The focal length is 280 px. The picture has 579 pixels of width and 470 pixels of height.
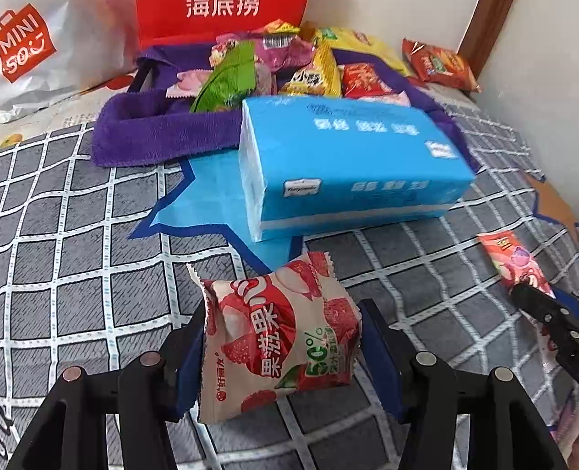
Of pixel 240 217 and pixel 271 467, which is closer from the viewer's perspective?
pixel 271 467

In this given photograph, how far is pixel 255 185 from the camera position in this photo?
15.2 cm

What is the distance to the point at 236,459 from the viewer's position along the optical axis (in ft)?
0.323

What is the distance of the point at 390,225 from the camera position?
0.202 m

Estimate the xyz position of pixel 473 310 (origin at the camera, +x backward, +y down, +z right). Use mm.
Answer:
(-166, 54, 132)

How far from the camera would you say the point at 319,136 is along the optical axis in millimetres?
154

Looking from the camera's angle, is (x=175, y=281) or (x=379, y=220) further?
(x=379, y=220)

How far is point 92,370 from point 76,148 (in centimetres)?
19.3

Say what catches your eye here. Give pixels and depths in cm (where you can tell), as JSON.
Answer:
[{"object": "blue tissue pack", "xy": [352, 166], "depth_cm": 14.7}, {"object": "puffy lychee jelly pouch", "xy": [279, 337], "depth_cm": 9.3}, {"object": "checked bedspread", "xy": [40, 244]}]

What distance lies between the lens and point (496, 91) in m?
0.472

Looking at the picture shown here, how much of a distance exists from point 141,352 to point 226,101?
0.172 meters

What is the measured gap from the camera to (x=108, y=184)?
7.21 inches

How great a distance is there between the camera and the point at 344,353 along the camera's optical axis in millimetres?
100

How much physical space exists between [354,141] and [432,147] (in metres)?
0.063

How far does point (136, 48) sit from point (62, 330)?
38.3 cm

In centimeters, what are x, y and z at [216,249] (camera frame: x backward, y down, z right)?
(-16.8, 0.9, -4.4)

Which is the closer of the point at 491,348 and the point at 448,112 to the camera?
the point at 491,348

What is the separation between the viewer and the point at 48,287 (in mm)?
131
